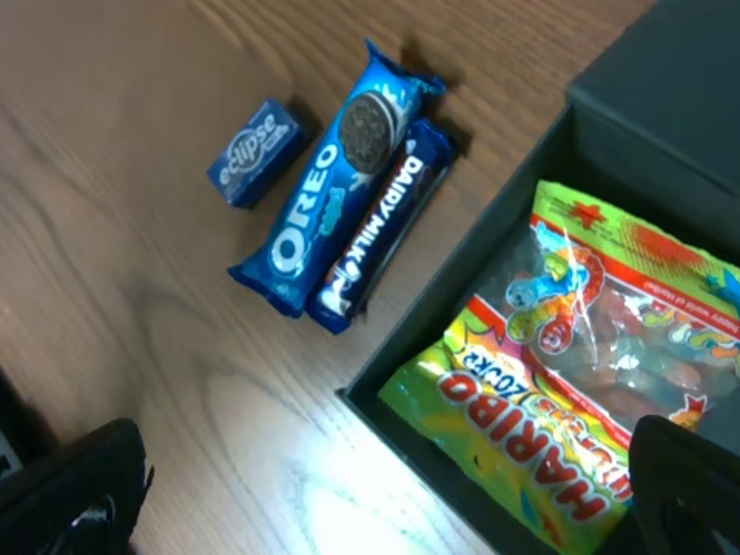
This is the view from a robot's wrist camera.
(1) Which side should I shove the box at (711, 131) from, right or left, so it slides out of the frame across the more distant side edge?
Solution: right
(2) To move the box at (711, 131) toward the middle of the image, do I slide it right or left?
Solution: left
